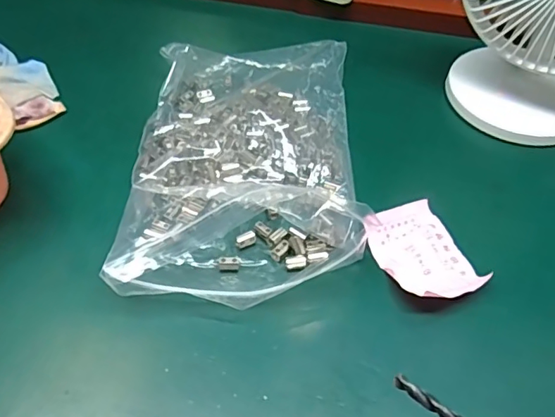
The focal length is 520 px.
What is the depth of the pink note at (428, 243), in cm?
38.1
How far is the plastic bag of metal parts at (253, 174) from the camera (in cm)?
43.2
